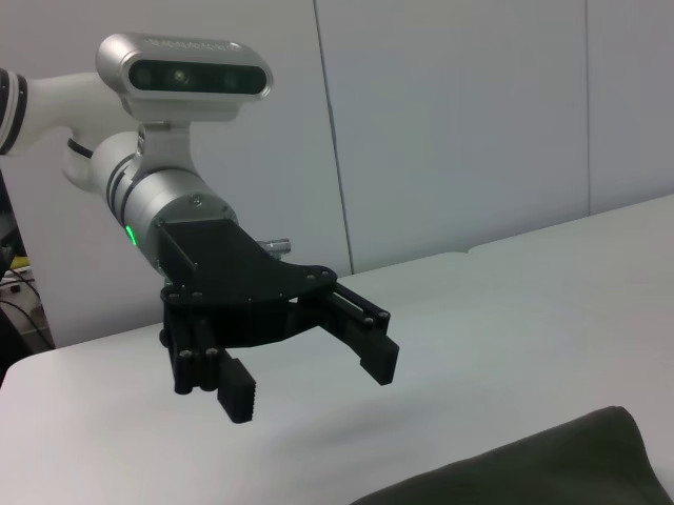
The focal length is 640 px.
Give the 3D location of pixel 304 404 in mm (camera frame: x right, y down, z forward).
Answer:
(-35, 136, 576)

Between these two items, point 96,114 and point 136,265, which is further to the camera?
point 136,265

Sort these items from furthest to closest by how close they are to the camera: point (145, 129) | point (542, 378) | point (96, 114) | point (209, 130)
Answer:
point (209, 130), point (542, 378), point (96, 114), point (145, 129)

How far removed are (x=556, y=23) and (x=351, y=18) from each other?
292mm

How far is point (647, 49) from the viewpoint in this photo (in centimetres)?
92.8

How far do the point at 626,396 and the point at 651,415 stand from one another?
3.1 cm

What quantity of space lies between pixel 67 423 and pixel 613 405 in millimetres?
487

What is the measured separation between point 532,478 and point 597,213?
2.207 feet

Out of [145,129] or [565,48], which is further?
[565,48]

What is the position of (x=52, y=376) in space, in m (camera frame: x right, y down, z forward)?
(-0.328, 0.138, 0.726)

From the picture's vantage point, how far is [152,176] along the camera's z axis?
1.344 ft

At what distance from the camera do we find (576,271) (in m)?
0.772

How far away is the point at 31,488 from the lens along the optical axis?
519mm

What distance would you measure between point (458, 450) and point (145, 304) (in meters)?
0.526

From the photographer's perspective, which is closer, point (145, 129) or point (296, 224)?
point (145, 129)

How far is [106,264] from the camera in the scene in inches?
32.35

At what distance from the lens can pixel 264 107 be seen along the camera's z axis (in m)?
0.814

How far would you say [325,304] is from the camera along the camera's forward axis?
34.5 cm

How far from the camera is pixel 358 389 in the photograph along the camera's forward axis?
1.919 ft

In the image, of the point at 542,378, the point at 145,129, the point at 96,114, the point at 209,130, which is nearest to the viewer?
the point at 145,129

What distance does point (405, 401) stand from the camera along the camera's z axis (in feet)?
1.802

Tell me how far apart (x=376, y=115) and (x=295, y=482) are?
1.742 ft

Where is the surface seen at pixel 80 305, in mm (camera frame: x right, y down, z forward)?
(-338, 66, 829)
